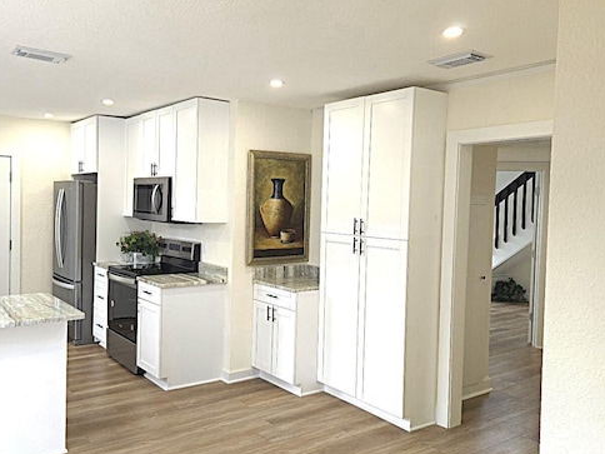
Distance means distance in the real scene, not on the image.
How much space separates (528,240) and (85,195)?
281 inches

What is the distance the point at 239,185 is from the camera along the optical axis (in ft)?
15.5

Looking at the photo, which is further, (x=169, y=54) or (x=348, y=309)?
(x=348, y=309)

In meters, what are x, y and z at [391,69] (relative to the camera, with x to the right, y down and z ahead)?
(0.57, -1.01, 3.55)

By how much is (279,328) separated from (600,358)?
10.2 feet

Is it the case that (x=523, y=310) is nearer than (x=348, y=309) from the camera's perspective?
No

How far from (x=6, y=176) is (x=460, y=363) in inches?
193

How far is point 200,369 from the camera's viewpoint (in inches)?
187

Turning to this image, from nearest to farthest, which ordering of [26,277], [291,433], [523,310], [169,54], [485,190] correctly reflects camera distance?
1. [169,54]
2. [291,433]
3. [485,190]
4. [26,277]
5. [523,310]

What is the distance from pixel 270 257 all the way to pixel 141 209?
1459 mm

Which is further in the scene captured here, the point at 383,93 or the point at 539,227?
the point at 539,227

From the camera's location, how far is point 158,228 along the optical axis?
5.96 m

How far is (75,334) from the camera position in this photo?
579 centimetres

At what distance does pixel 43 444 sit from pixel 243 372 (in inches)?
76.3

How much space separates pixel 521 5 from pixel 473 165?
217 cm

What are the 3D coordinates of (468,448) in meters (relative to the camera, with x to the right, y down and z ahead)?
(1.08, 1.45, 3.73)

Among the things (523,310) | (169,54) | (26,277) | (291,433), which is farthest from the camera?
(523,310)

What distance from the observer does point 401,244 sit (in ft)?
12.7

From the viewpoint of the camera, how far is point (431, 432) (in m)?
3.96

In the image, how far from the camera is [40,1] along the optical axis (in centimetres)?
232

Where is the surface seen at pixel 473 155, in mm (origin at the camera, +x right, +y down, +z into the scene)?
(1296, -545, 4294)

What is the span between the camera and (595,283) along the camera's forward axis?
1.80 metres

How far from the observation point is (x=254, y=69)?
358 cm
